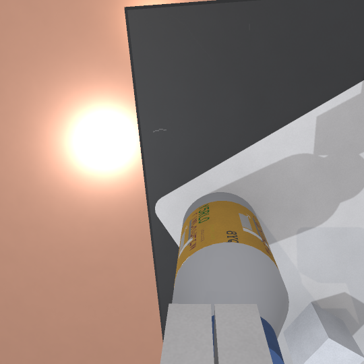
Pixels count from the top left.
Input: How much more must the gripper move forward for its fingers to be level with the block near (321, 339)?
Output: Around 8.4 centimeters to go.
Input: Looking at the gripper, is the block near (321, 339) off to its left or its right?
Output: Easy: right.
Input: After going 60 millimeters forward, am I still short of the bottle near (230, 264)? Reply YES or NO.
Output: NO
